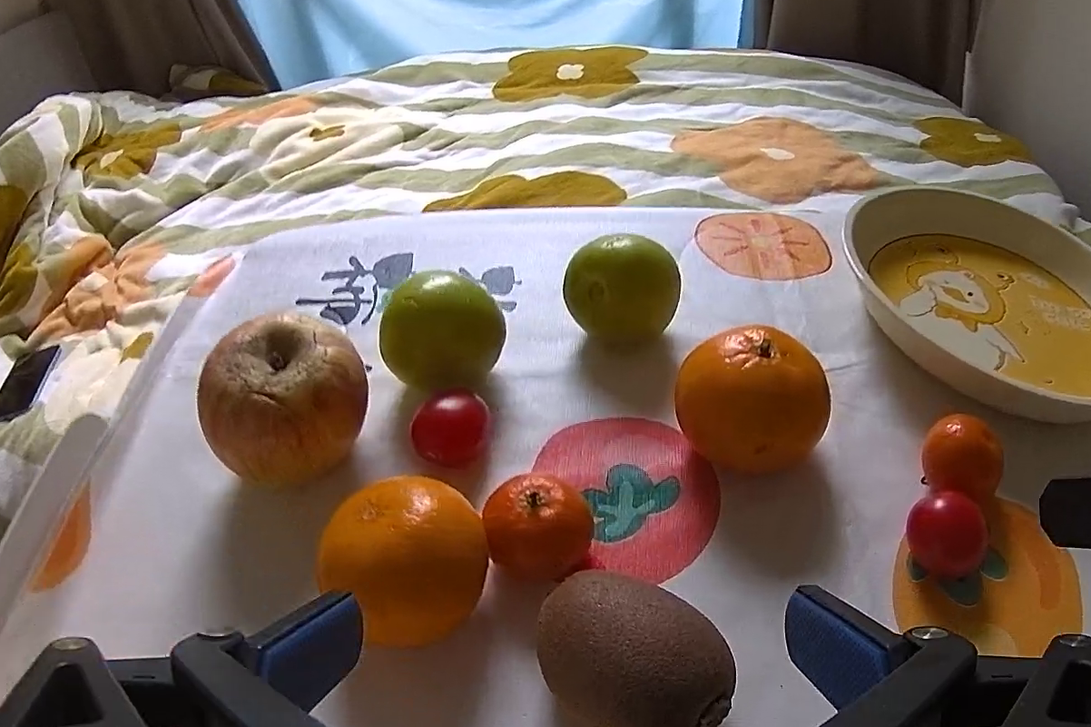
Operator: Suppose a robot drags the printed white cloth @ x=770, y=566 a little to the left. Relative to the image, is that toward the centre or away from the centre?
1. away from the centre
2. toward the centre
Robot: 2
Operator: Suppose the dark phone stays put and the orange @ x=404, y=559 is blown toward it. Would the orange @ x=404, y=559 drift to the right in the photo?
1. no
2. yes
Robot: 1
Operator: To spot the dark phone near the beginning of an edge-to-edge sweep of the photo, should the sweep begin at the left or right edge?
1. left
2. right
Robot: 1
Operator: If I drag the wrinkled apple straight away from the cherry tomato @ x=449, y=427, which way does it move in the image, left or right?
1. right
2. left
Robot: 2
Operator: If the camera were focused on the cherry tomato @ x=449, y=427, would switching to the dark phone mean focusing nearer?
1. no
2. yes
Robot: 1
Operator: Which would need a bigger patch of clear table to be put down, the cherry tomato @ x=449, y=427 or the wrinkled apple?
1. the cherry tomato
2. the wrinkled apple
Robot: 2
